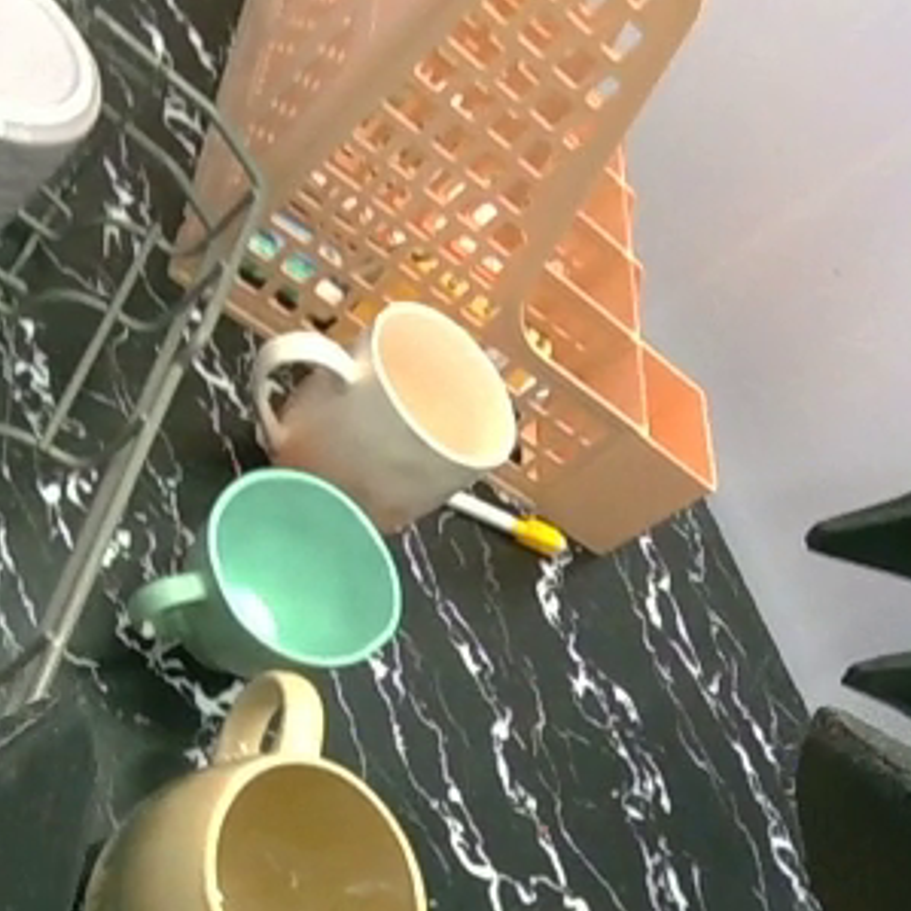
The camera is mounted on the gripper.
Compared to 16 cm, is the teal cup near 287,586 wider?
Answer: Nope.
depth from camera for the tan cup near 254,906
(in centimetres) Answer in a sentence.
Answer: The z-distance from the camera to the tan cup near 254,906 is 41.5 cm.
